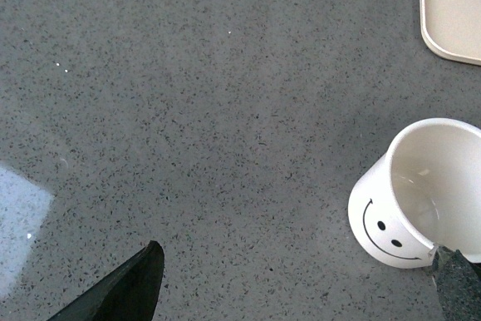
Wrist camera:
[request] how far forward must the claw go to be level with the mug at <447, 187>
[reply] 15.6 cm
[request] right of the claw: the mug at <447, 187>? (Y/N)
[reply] Y
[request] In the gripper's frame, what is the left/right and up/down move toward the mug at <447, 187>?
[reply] right by 14.1 cm, down by 6.8 cm
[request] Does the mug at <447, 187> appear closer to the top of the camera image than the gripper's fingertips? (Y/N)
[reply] Y
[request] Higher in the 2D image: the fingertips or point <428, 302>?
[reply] the fingertips
